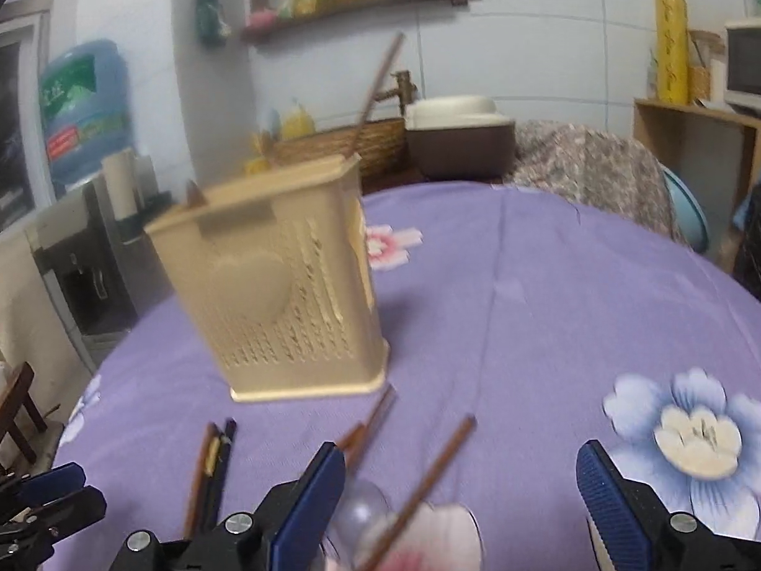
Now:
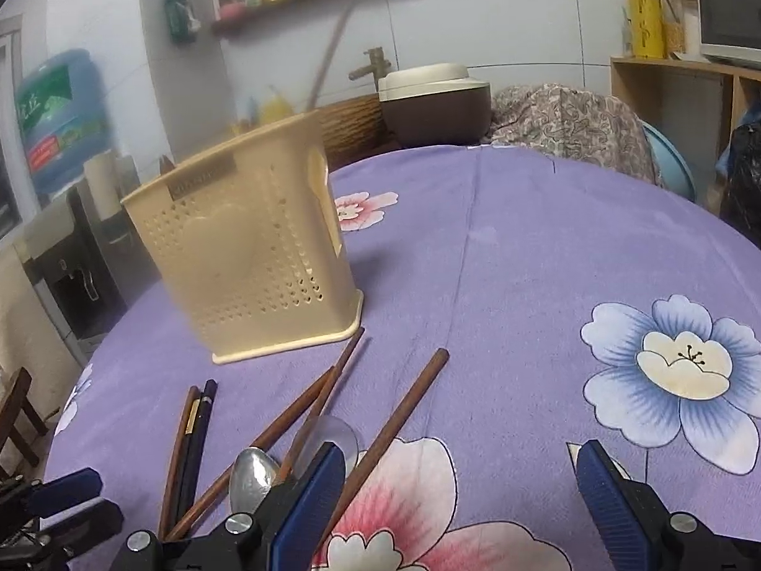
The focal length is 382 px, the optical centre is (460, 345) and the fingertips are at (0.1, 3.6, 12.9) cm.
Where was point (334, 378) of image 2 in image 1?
[361, 435]
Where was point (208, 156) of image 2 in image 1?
[244, 199]
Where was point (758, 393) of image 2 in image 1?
out of view
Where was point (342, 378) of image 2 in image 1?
[369, 436]
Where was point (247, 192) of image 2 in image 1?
[283, 240]
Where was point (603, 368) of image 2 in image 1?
[622, 444]
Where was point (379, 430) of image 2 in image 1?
[408, 493]
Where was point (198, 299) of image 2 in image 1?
[223, 338]
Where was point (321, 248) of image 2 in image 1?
[354, 300]
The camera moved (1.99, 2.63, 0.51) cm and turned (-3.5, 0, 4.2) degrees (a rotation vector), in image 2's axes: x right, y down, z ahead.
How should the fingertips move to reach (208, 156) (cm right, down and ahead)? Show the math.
Match in image 1: (244, 199)
Lens distortion: too large to triangulate
Depth by eye: about 16.1 cm
Right of the camera: about -14.2 cm
Down from the camera: about -10.7 cm
Offset = (right, down, depth) - fingertips = (-14.2, -10.7, 16.1) - (0.1, 3.6, 12.9) = (-14.3, -14.3, 3.2) cm
Would closing now pinch that exact spot? no
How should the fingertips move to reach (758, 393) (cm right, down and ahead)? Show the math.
Match in image 1: out of view, so can't triangulate
Depth by eye: about 17.5 cm
Right of the camera: about 17.8 cm
Down from the camera: about 2.8 cm
Offset = (right, down, depth) - fingertips = (17.8, 2.8, 17.5) - (0.1, 3.6, 12.9) = (17.7, -0.8, 4.6) cm
Would closing now pinch that exact spot? no
